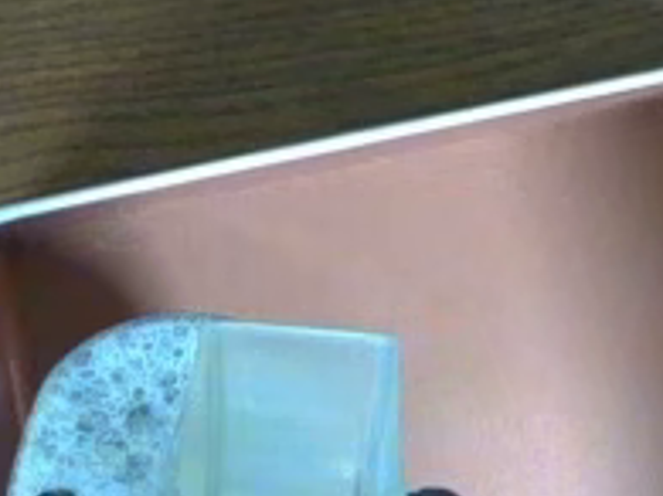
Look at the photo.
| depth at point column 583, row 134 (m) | 0.268 |
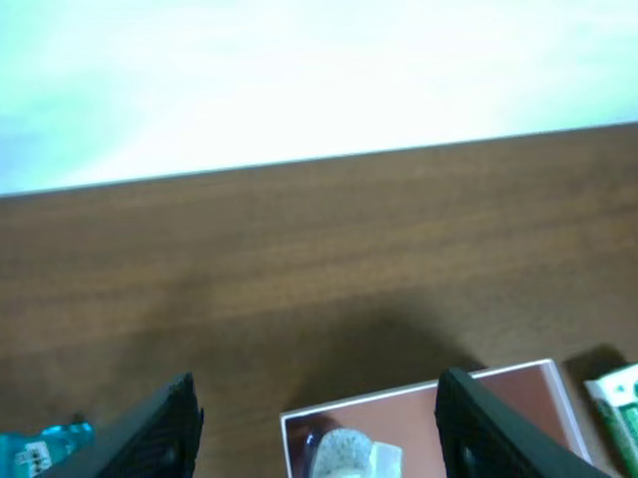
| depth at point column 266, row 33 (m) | 0.292 |
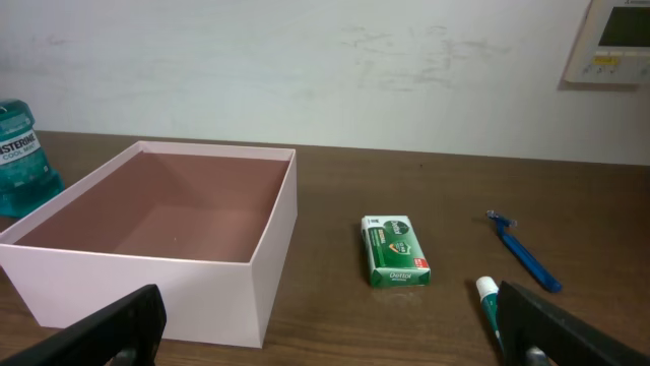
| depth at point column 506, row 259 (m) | 0.363 |
